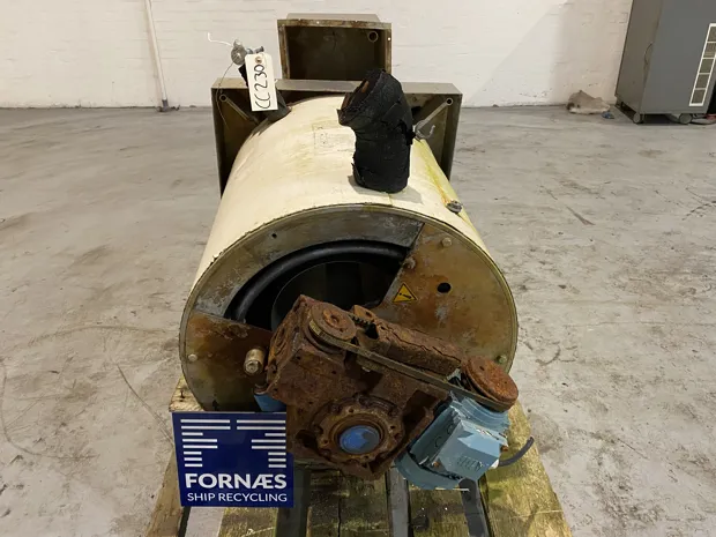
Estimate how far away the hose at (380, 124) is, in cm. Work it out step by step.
Edge pixels: (367, 75), (398, 192)
Actual size ≈ 19.0 cm
Apparent size = √((398 - 367)² + (192 - 75)²) = 121 px
Focal length ≈ 540 px
Distance = focal length · actual size / apparent size = 540 · 19.0 / 121 = 84.8 cm
